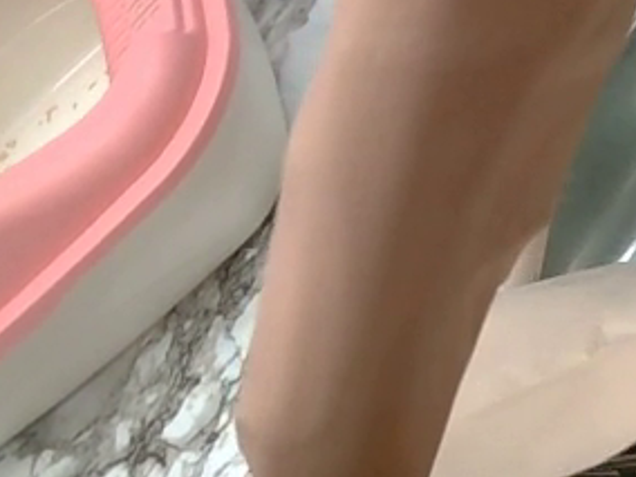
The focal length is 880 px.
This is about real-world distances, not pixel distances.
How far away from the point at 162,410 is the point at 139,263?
0.082 meters

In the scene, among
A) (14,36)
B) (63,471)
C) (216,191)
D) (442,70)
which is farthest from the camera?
(14,36)

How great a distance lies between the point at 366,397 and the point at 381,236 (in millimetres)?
14

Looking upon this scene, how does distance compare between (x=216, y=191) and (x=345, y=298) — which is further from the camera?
(x=216, y=191)

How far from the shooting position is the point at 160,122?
0.377 meters

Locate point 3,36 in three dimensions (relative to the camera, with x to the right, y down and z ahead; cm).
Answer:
(-19.8, -12.6, 60.0)

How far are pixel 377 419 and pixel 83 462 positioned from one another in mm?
422

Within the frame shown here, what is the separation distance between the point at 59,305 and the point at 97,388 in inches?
3.73

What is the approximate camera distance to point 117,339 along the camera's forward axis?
45.4 cm

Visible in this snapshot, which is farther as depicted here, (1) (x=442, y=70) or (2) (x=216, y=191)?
(2) (x=216, y=191)

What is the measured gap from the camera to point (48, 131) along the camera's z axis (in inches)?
24.27

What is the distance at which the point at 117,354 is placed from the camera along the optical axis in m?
0.471

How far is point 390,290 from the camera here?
0.068 m

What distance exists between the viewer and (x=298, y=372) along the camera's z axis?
7.0 centimetres

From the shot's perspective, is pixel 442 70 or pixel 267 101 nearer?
pixel 442 70

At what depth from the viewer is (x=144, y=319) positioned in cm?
45.1

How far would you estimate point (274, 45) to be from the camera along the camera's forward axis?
1.664 feet

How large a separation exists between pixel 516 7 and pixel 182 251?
366 mm

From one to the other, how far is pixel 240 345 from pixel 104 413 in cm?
9.5

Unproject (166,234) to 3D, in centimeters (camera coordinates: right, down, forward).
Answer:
(-6.6, -0.1, 40.1)

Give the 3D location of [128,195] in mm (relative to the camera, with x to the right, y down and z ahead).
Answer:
(-78, -17, 381)

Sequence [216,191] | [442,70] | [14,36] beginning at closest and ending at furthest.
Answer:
[442,70] → [216,191] → [14,36]

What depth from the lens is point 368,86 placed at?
6.3 centimetres
